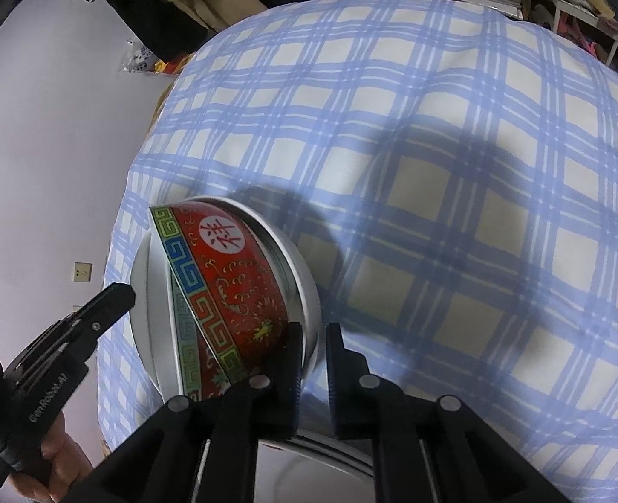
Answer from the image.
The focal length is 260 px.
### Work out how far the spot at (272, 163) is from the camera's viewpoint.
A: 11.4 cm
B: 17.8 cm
B

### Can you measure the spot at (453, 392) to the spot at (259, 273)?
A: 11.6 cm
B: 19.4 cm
A

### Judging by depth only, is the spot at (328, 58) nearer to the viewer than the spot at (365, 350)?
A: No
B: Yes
A

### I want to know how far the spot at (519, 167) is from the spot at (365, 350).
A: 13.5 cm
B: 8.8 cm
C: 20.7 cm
A

